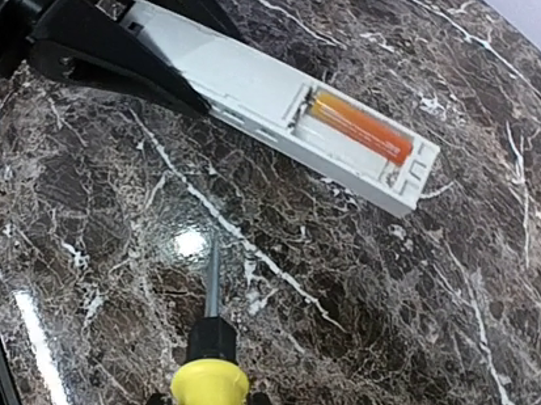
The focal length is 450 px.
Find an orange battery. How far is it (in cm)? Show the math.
Pixel: (332, 110)
Edges: (314, 100), (409, 154)
Apparent size = √((409 - 314)² + (154 - 100)²) = 109 px
Actual size ≈ 4.3 cm
Distance = focal length × actual size / apparent size = 450 × 4.3 / 109 = 17.8 cm
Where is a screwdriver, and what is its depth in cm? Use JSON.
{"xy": [210, 387], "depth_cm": 9.2}
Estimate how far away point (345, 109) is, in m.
0.170
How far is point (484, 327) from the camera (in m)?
0.304
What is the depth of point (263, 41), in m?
0.477
